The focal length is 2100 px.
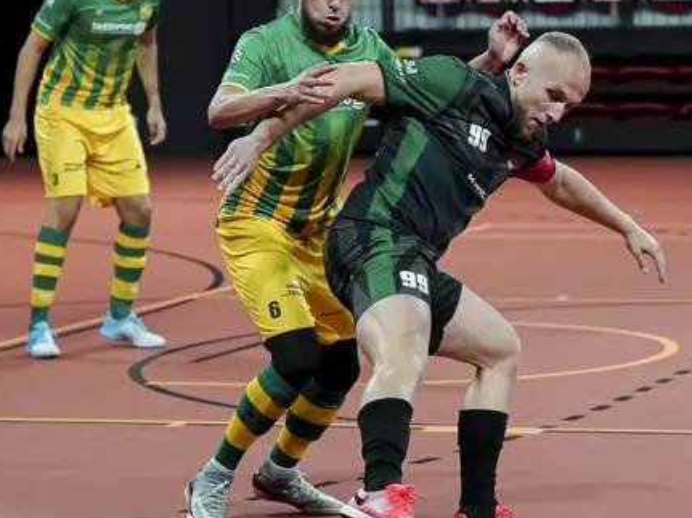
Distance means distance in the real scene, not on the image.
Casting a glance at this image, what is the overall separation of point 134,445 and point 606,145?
1816 cm

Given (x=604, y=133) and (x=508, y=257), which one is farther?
(x=604, y=133)

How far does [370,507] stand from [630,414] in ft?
9.50

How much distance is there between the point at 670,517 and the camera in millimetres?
6502

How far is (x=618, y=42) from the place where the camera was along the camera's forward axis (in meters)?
24.4

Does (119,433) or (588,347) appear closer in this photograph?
(119,433)

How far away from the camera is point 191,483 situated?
6514 millimetres

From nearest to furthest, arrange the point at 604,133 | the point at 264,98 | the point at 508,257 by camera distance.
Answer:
the point at 264,98, the point at 508,257, the point at 604,133

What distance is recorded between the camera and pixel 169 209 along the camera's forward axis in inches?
755

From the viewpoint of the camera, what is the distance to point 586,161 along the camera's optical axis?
24.9 metres

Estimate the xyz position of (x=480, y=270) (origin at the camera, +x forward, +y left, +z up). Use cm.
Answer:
(1381, -89, -7)

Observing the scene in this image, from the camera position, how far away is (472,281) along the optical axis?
13.2m

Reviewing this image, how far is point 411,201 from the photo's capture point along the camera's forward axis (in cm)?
607

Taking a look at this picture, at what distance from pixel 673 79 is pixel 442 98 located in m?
19.4

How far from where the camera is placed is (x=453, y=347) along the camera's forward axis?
6.08 metres

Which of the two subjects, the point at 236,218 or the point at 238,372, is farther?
the point at 238,372

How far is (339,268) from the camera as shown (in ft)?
19.9

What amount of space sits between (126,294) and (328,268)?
4.68 meters

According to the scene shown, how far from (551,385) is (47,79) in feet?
10.5

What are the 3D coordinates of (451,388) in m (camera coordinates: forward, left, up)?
(9.12, -0.46, -0.57)

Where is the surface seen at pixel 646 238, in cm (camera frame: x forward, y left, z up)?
(660, -95, 7)

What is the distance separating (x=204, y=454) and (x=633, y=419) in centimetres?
175

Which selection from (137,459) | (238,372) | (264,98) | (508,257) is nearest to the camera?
(264,98)
